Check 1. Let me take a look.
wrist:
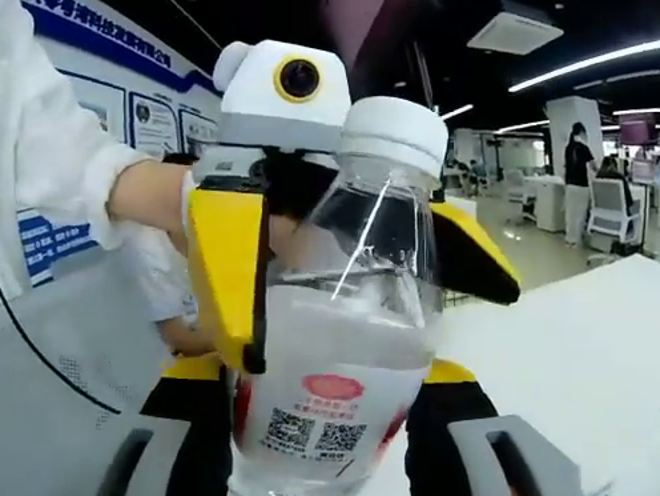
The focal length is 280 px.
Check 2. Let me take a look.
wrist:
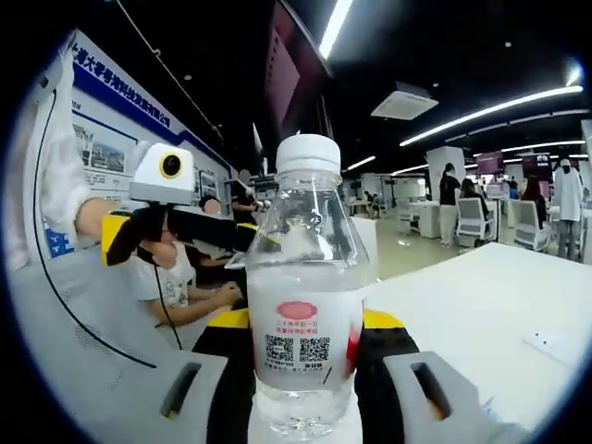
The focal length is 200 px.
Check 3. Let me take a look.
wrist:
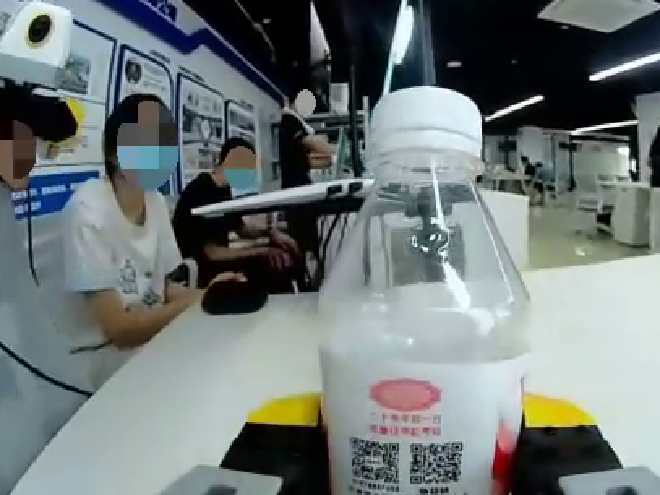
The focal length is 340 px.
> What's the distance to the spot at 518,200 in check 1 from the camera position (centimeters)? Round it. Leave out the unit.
392
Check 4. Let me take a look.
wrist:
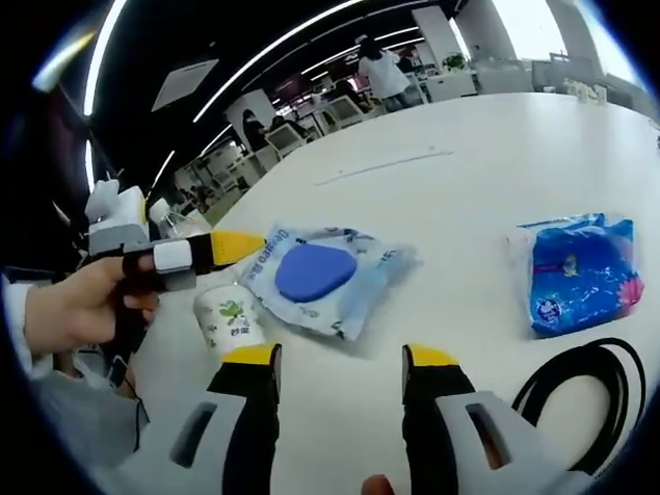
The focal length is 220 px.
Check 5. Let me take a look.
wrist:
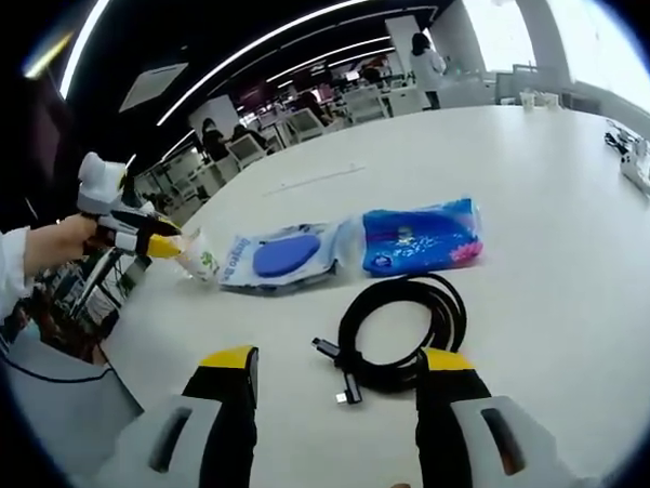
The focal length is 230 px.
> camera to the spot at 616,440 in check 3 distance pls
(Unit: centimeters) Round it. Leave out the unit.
12
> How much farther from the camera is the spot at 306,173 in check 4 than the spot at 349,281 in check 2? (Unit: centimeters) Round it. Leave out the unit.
52
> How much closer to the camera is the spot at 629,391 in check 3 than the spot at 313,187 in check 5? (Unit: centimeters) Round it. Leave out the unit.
35
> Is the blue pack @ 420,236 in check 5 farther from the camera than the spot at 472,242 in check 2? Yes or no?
No.
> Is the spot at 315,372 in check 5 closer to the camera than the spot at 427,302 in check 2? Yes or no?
Yes.
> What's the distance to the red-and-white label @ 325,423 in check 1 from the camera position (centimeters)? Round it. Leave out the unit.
6
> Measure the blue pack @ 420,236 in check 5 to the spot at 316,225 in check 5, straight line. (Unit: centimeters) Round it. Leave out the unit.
16
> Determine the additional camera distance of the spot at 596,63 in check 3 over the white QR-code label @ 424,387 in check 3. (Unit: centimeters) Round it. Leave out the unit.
321
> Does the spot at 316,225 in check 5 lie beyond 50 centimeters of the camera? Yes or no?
No.
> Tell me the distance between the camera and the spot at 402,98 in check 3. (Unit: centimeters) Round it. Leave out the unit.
9
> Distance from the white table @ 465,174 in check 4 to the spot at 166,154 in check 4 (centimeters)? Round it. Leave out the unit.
633
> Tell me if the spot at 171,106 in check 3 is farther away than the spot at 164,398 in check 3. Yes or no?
Yes.
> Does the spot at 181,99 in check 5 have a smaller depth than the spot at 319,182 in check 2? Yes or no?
No.
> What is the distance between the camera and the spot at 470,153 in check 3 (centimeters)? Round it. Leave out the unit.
9
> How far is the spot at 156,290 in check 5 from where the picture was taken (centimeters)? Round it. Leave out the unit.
45
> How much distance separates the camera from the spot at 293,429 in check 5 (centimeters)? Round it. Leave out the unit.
14
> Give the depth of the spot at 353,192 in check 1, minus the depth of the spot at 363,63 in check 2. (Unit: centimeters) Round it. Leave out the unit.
-179
